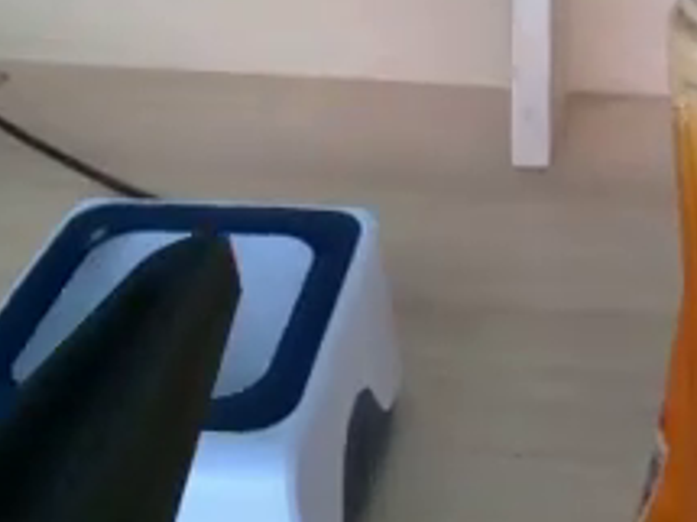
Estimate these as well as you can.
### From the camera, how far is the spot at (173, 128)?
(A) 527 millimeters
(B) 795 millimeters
(A)

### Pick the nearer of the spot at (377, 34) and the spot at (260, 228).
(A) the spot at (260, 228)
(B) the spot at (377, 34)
(A)

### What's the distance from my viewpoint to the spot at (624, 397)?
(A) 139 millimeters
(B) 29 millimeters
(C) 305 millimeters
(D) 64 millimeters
(C)

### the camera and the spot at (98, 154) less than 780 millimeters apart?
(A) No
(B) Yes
(B)

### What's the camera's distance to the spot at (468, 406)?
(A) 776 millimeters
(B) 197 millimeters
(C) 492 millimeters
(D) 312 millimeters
(D)

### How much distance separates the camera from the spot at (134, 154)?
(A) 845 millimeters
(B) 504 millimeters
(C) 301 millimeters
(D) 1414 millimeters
(B)

